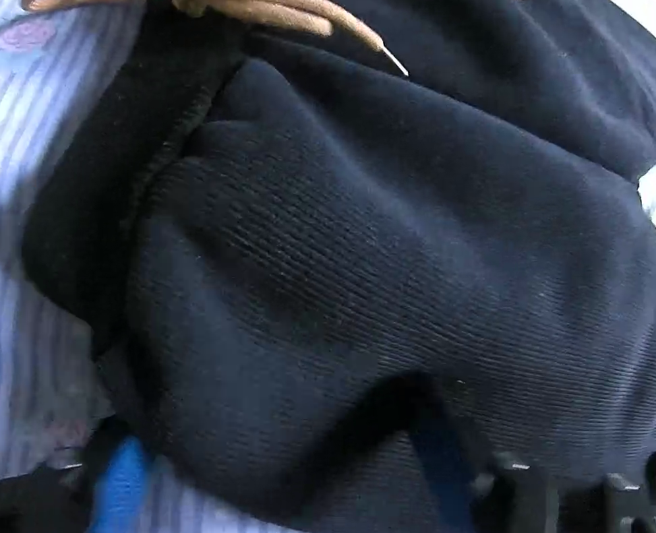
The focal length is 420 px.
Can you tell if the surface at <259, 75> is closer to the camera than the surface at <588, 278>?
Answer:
Yep
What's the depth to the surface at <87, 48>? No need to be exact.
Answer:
0.09 m
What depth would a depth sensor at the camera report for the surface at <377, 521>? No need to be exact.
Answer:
0.09 m
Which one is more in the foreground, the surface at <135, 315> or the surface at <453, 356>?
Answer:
The surface at <135, 315>
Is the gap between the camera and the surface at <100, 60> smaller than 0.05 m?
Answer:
Nope
